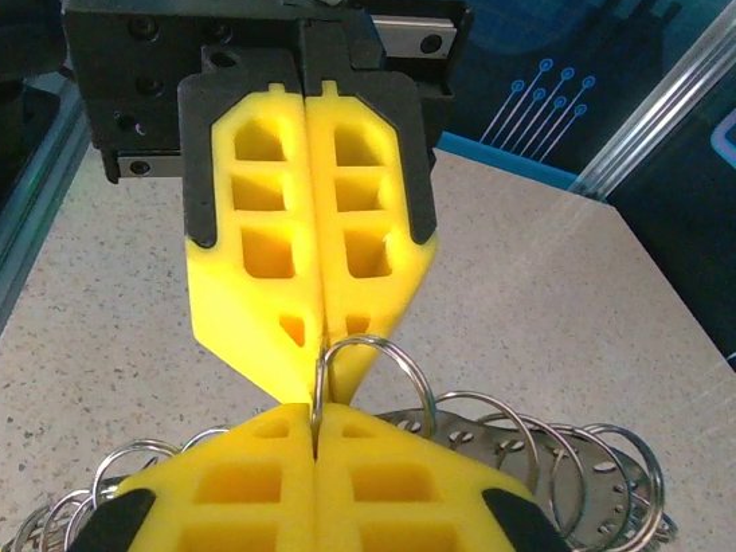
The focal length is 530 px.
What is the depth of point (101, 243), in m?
0.377
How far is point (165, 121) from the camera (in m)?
0.140
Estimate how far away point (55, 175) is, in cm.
40.9
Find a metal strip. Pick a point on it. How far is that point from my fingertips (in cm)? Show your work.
Where the fingertips would meet: pixel (316, 431), depth ≈ 9.3 cm
Metal strip: pixel (711, 57), depth ≈ 67.6 cm
Ahead = object depth - fingertip depth = 67.6 - 9.3 = 58.3 cm
Right of the fingertips ≈ 52.2 cm
Down from the fingertips ≈ -26.8 cm
Total distance = √(ahead² + right² + down²) = √(58.3² + 52.2² + (-26.8)²) = 82.7 cm
